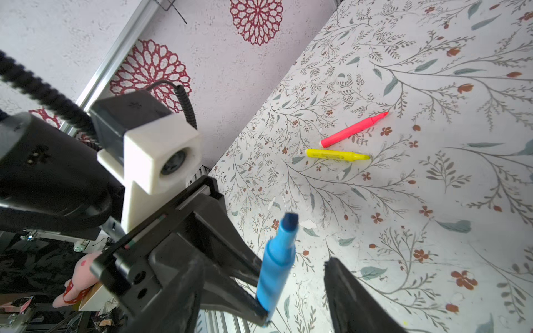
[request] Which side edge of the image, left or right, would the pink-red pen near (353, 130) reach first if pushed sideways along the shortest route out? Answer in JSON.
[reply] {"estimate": "right"}
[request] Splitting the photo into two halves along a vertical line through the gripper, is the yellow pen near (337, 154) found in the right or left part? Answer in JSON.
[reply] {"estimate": "right"}
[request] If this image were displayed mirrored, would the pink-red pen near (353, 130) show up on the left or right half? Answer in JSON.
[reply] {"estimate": "left"}
